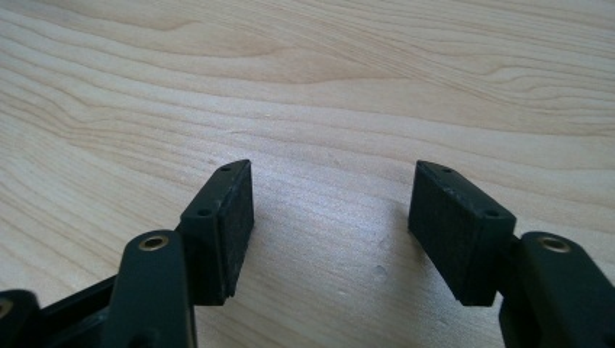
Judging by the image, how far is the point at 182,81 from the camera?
0.14 m

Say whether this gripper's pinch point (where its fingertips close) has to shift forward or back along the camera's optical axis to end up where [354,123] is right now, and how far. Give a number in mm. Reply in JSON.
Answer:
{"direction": "forward", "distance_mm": 19}

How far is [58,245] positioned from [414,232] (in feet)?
0.39

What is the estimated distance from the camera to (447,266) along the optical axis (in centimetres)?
7.5

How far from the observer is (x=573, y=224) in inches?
4.26

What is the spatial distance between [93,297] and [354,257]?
0.07 m

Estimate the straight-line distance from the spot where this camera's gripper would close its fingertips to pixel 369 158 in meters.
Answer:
0.02

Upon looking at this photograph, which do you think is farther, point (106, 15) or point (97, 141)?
point (106, 15)

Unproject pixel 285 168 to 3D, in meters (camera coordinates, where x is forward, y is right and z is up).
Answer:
(0.119, -0.007, 0.002)

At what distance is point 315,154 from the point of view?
0.399 ft

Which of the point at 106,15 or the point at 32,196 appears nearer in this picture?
the point at 32,196

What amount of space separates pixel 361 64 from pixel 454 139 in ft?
0.18

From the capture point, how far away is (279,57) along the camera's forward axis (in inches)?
5.83

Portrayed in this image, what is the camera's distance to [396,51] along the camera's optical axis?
150 millimetres

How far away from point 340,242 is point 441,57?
10.5 cm

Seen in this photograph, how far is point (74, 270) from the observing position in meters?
0.10

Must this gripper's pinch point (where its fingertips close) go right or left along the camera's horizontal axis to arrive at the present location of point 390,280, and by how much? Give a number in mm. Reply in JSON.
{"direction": "right", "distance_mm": 19}

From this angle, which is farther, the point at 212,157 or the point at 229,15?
the point at 229,15

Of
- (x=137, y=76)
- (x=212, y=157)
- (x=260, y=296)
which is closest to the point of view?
(x=260, y=296)

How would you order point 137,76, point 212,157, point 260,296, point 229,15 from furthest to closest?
point 229,15
point 137,76
point 212,157
point 260,296

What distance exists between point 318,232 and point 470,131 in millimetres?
76

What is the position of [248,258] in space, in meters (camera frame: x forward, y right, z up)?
(0.102, -0.018, -0.028)

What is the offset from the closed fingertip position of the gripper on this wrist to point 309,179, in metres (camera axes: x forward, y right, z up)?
(0.006, -0.007, 0.002)

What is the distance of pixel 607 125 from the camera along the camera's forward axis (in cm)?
12.9

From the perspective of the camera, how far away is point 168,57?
14.8 centimetres

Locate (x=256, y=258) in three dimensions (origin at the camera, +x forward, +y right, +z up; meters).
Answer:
(0.102, -0.016, -0.028)
